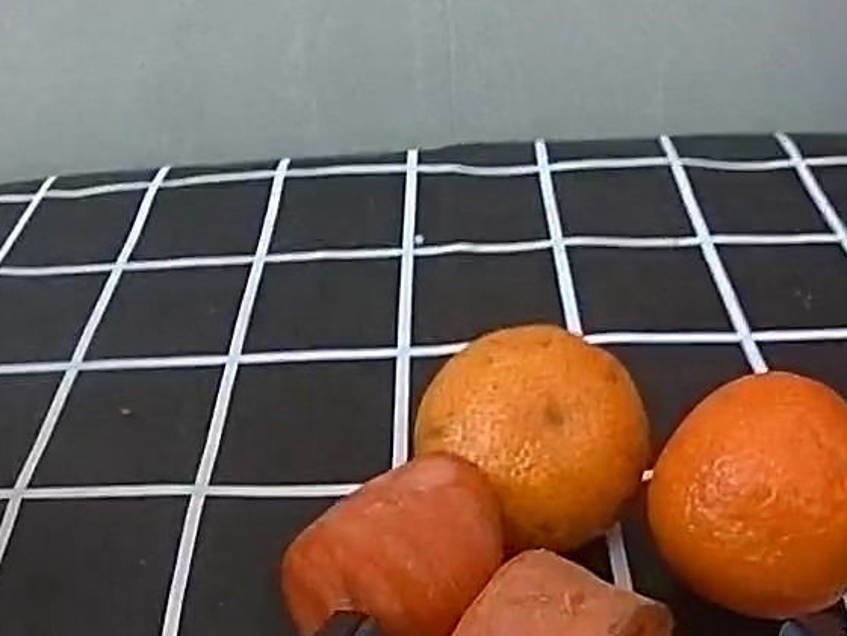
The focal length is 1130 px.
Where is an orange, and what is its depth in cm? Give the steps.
Pixel: (552, 421)
Edge pixels: (464, 350), (616, 512)
Span in the image = √((616 - 464)² + (512 - 350)²) = 222 px
Real span ≈ 3.6 cm
Distance from the camera = focal length × real span / span in the image = 1130 × 3.6 / 222 = 18.3 cm
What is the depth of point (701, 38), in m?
0.369
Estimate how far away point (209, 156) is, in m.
0.369
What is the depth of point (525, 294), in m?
0.269
